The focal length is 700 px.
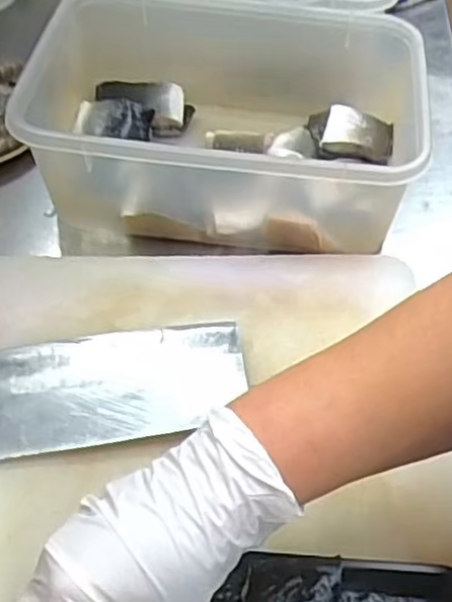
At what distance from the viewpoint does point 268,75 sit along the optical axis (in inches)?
26.45

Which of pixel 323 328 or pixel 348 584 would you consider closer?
pixel 348 584

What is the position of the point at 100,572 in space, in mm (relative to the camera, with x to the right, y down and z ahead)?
(-50, 109, 281)

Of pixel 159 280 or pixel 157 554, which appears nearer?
pixel 157 554

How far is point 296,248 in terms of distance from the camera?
557 mm

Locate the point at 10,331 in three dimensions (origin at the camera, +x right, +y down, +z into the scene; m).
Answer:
(-0.149, 0.022, 0.501)

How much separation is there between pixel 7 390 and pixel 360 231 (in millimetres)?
283

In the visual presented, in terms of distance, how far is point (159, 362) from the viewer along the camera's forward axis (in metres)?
0.461

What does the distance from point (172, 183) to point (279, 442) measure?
0.272 metres

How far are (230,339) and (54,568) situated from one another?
0.217 m

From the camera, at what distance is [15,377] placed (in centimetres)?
46.0

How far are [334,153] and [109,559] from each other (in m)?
0.417

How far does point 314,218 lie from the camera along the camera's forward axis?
54.0 centimetres

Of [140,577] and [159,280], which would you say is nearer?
[140,577]

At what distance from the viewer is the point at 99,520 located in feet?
0.988

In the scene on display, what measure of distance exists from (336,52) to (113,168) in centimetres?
24.2

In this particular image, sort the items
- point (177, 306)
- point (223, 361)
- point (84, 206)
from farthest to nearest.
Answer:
point (84, 206)
point (177, 306)
point (223, 361)

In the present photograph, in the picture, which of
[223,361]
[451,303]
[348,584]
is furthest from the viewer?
[223,361]

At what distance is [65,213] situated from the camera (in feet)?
1.879

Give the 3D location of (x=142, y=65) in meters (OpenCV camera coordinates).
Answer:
(-0.078, -0.224, 0.680)

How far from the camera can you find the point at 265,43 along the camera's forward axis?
0.625 m

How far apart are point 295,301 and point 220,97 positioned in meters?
0.292

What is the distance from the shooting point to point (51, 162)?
0.537 m
